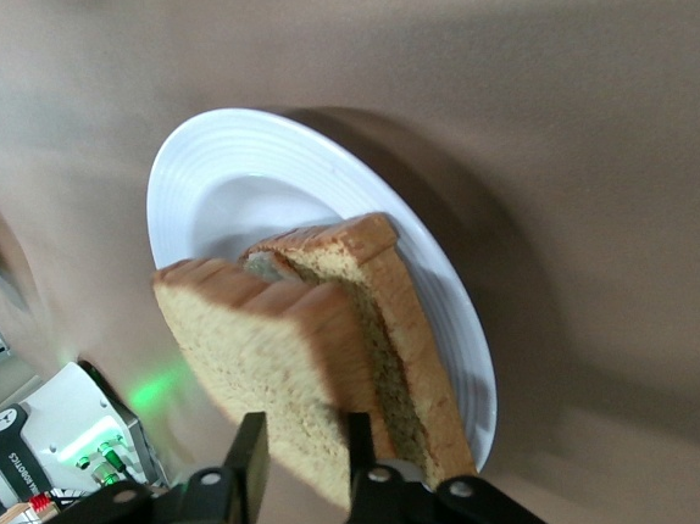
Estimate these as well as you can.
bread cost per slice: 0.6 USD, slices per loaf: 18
Input: Which one is closer to the lens, the plate located at (212, 167) or the surface at (28, 496), in this image?
Output: The plate located at (212, 167).
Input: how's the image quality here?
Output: a bit soft and grainy, with usable lighting
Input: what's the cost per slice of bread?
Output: It's 0.6 USD per slice.
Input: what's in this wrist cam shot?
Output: Two slices of bread on a white plate on a brownish surface, with black gripper fingers at the bottom and some white and black hardware with a green glow at the lower left.
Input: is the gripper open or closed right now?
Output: It's open, with a gap between the two fingers.
